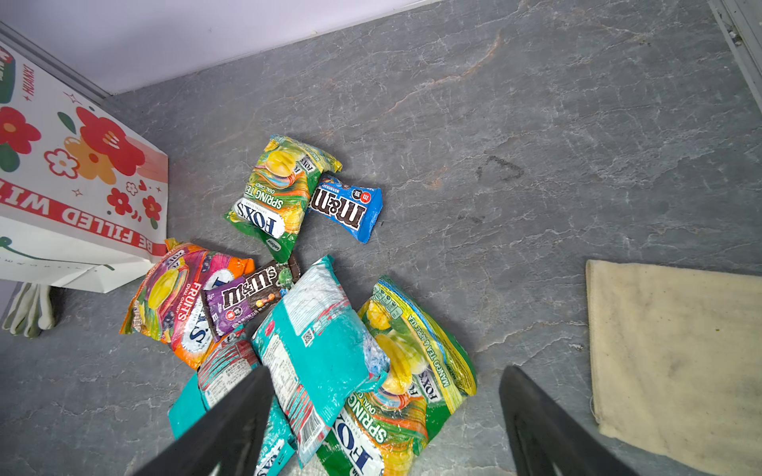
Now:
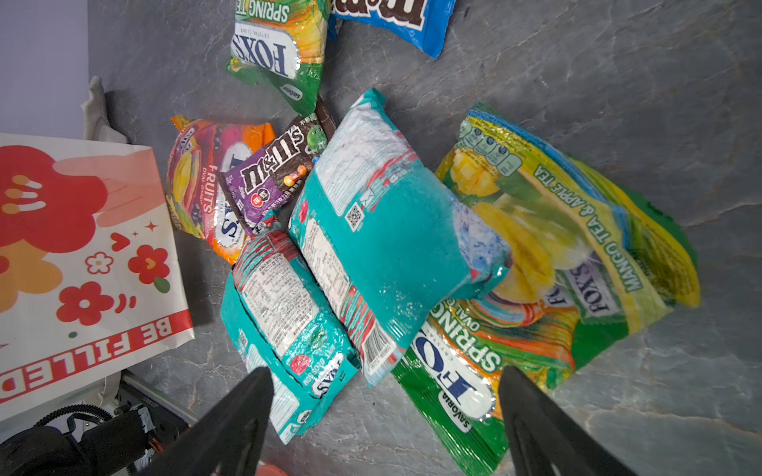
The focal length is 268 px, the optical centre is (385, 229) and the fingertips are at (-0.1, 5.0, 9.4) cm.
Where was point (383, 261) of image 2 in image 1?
[322, 367]
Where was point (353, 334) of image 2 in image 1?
[294, 423]
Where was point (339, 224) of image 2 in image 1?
[296, 341]
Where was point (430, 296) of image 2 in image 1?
[347, 389]
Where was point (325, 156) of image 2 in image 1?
[292, 293]
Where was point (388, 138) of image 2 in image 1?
[333, 289]
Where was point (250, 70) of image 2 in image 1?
[245, 225]
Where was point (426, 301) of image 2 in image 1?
[345, 392]
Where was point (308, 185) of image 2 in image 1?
[276, 310]
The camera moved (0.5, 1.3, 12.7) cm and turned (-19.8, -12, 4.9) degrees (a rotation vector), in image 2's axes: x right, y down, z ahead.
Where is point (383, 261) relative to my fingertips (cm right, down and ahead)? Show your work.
Match in image 1: (322, 367)
Lens distortion: small
Without the rotation = (322, 367) rotated by (19.8, 12, -4.9) degrees = (390, 264)
Parallax in x = 390 − 383 = 7 px, too small to triangulate
Estimated depth ≈ 13.7 cm
Right of the camera = (x − centre x) × depth / focal length = (383 − 385) × 13.7 / 268 = -0.1 cm
Down from the camera = (y − centre y) × depth / focal length = (261 − 229) × 13.7 / 268 = 1.6 cm
Offset = (right, down, depth) − fingertips = (-0.1, 1.6, 13.7) − (-0.1, 5.0, 9.4) = (0.0, -3.4, 4.3) cm
Would the fingertips close on that exact spot? no
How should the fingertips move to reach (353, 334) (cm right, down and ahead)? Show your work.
Match in image 1: (294, 423)
Lens distortion: small, but non-square pixels can throw off triangulation
Estimated depth ≈ 17.1 cm
Right of the camera ≈ -2.1 cm
Down from the camera ≈ 6.3 cm
Offset = (right, down, depth) − fingertips = (-2.1, 6.3, 17.1) − (-0.1, 5.0, 9.4) = (-2.0, 1.3, 7.7) cm
Would the fingertips close on that exact spot? no
